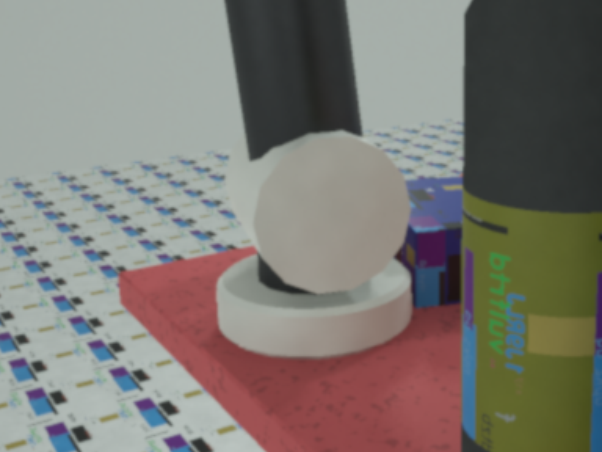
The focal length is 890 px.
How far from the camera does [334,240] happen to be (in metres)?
0.583

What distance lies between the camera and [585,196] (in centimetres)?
35.1

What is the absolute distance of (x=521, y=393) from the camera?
385 millimetres

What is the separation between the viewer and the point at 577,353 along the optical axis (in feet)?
1.218

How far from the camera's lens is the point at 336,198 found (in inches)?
22.65

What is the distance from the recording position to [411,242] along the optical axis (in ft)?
2.176

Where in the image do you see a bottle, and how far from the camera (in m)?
(560, 211), 0.355 m

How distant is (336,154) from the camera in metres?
0.567
